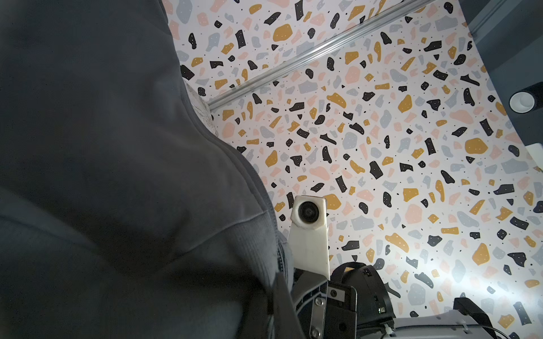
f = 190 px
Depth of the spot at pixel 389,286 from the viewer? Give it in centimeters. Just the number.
61.2
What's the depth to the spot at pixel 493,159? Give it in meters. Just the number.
0.620
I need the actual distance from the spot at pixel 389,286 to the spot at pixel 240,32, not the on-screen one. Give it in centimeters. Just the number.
85.6
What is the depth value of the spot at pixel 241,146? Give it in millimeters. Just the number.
731
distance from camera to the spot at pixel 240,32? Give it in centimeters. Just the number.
53.6
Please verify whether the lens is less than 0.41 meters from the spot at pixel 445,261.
no
